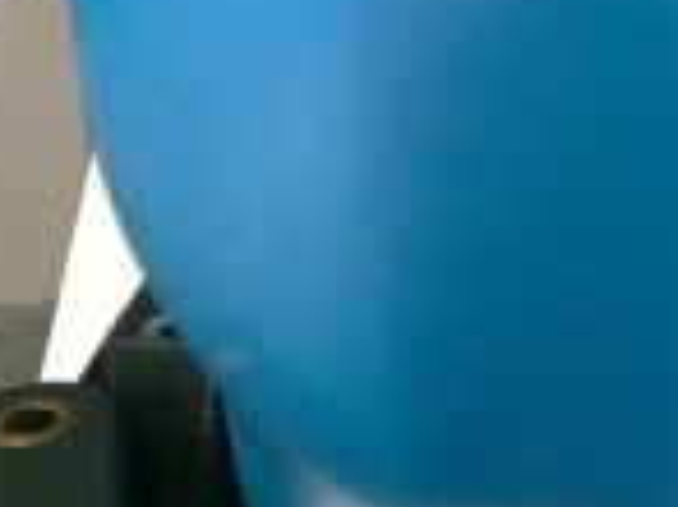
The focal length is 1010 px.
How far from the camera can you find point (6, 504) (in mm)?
69

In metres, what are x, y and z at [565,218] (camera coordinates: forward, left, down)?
(0.046, -0.011, -0.002)

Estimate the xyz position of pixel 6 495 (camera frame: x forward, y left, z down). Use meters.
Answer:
(0.070, 0.022, 0.016)

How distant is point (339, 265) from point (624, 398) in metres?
0.016

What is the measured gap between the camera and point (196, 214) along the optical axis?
5.3cm

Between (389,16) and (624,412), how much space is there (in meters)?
0.023

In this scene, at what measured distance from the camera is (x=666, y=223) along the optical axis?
0.148 ft

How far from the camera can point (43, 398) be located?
3.22 inches

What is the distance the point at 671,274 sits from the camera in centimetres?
4.6

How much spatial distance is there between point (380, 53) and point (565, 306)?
15mm

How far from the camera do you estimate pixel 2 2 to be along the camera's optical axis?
1324mm

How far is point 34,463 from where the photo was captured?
2.88 inches

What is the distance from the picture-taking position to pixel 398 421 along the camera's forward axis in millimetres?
52

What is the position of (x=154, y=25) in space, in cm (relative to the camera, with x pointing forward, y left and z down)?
(5.1, 0.9, -1.2)

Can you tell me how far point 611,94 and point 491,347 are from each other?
0.014 metres

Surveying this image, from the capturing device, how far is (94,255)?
1.154 ft
